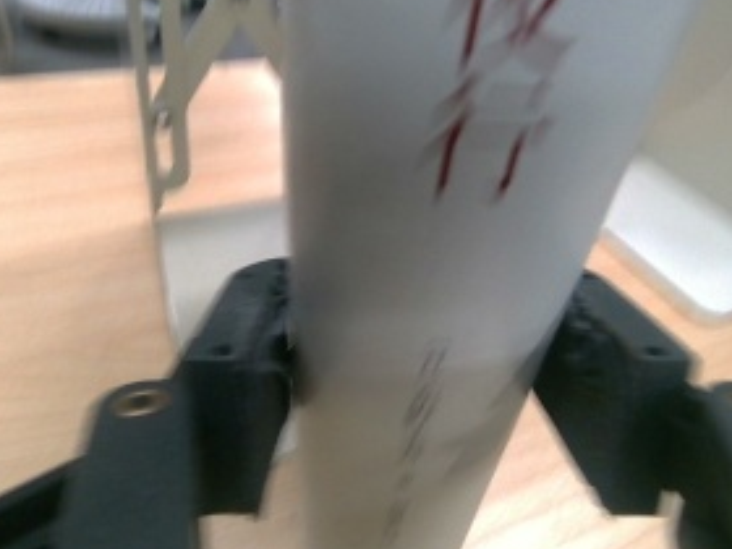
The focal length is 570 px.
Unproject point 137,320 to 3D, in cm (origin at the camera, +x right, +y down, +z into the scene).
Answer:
(-8.9, 1.8, 21.8)

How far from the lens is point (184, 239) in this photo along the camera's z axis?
0.837 ft

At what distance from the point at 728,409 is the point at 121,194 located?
0.269 m

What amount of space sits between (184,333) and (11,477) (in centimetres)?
7.2

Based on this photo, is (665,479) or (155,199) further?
(155,199)

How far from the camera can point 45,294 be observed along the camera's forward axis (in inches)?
8.72

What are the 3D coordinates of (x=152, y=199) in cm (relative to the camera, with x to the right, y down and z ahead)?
(-9.7, -3.4, 25.4)

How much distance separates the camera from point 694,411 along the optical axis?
0.227ft

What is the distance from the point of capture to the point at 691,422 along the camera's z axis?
6.9 centimetres

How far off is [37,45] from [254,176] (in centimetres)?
162.9

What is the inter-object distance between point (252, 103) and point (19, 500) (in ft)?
1.100

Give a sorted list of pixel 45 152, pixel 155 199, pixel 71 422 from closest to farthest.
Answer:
pixel 71 422 → pixel 155 199 → pixel 45 152

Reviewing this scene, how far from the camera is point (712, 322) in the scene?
266mm

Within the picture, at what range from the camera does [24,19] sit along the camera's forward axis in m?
1.570

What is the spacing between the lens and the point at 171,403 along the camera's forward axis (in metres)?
0.066

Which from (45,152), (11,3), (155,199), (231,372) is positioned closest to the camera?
(231,372)

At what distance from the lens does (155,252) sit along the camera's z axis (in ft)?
0.813

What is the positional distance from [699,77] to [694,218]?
7.9 cm

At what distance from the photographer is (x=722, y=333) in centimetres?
26.2

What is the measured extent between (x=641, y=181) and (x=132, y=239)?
293mm

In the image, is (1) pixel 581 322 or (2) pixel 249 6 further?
(2) pixel 249 6

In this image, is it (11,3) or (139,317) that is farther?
(11,3)

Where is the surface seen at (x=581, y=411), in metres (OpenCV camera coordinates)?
(0.031, 0.020, 0.083)
